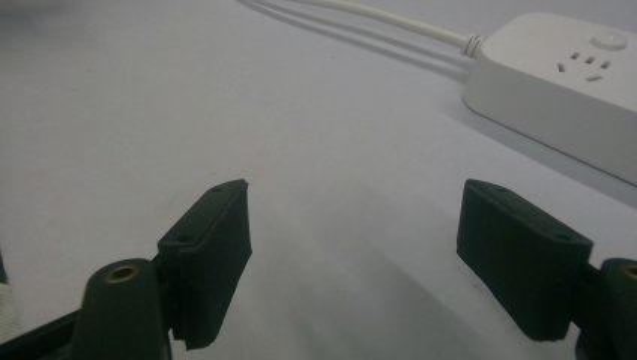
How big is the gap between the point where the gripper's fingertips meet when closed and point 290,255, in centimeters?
3.3

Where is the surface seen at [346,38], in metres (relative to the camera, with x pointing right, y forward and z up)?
(0.021, 0.235, 0.103)

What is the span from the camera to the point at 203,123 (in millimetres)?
186

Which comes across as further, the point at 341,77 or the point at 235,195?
the point at 341,77

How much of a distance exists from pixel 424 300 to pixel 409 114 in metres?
0.101

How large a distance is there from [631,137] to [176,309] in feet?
0.559

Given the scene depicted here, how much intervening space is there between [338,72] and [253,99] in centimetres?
5.7

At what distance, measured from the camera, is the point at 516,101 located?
154 mm

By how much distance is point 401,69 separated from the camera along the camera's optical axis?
0.204 metres

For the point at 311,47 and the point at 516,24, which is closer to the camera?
the point at 516,24

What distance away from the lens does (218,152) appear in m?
0.169

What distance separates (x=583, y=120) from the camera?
5.42 inches

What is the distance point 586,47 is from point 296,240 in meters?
0.165

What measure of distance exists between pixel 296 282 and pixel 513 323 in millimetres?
74

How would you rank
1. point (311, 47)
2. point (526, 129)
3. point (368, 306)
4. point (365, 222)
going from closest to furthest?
point (368, 306)
point (365, 222)
point (526, 129)
point (311, 47)

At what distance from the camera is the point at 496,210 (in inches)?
3.16

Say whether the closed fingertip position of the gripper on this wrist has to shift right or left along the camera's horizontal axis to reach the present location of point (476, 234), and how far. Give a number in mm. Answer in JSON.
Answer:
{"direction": "right", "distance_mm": 34}

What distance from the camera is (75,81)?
0.225 meters

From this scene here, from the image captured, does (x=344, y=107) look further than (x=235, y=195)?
Yes

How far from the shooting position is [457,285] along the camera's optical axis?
11.5 cm

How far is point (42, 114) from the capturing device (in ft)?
0.665

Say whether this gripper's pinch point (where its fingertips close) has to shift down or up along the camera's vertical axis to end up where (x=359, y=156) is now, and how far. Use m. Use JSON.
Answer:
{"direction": "up", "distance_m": 0.020}

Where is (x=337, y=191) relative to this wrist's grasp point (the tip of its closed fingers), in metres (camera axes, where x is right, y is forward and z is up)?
(0.000, 0.035, 0.004)

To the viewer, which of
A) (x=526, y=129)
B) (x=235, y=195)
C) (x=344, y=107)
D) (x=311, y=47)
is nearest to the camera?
(x=235, y=195)

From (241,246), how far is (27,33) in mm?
335

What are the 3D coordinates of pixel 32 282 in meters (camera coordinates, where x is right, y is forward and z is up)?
(-0.114, 0.129, -0.041)

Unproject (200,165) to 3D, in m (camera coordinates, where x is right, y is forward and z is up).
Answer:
(-0.059, 0.164, 0.008)
